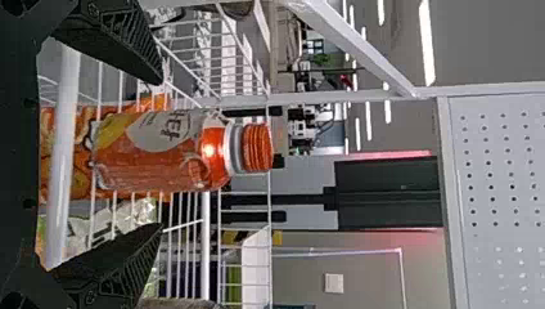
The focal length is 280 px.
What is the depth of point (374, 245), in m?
1.877
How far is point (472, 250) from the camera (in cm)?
36.3
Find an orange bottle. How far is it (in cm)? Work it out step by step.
Pixel: (175, 151)
Endpoints: (94, 150), (271, 150)
Span in the image = 271 - 94 = 177 px
True span: about 12.9 cm
Depth = focal length * true span / span in the image = 280 * 12.9 / 177 = 20.4 cm
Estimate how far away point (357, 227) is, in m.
1.312
